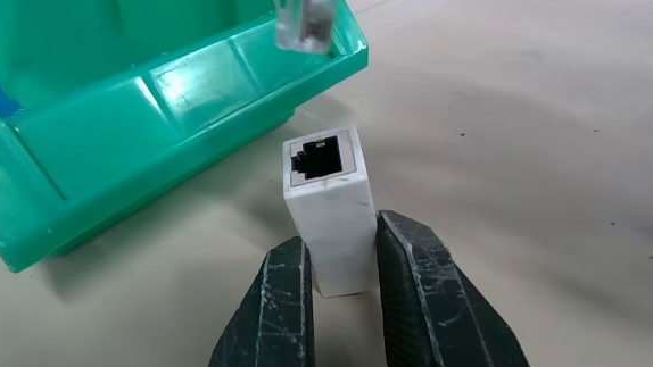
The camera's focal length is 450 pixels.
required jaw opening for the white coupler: 1.6 cm.
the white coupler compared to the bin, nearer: The white coupler.
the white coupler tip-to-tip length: 3.8 cm.
